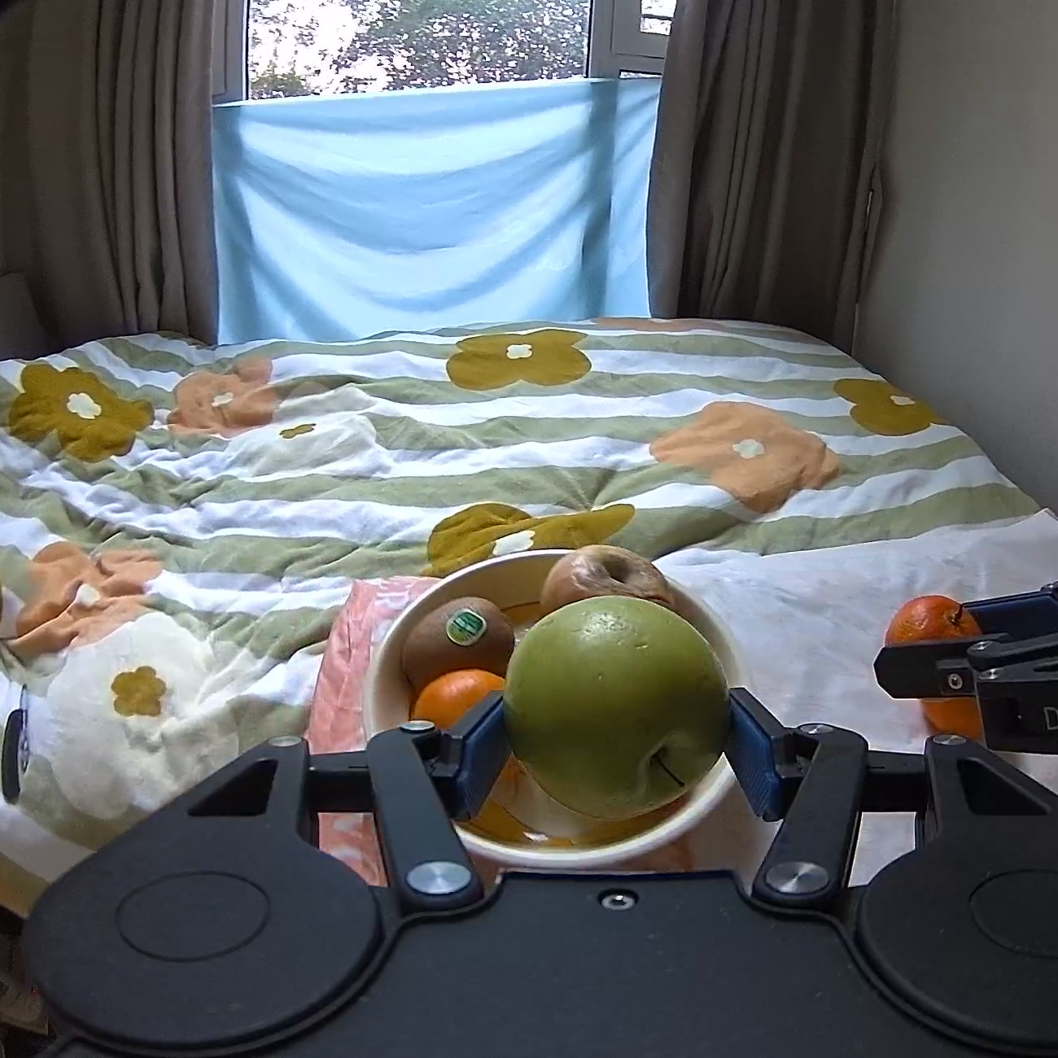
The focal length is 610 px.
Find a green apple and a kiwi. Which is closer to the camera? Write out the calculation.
Green apple: pixel (614, 692), depth ≈ 12.1 cm
Kiwi: pixel (465, 633), depth ≈ 31.0 cm
Compare the depths: 12.1 < 31.0
Answer: green apple
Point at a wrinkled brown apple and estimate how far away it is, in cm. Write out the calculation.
Pixel: (592, 570)
Edge pixels: (545, 580), (662, 575)
Apparent size = √((662 − 545)² + (580 − 575)²) = 117 px
Physical size ≈ 6.3 cm
Depth = focal length × physical size / apparent size = 610 × 6.3 / 117 = 32.8 cm
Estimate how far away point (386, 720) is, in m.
0.280
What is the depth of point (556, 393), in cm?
99.1
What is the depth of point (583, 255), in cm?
143.6
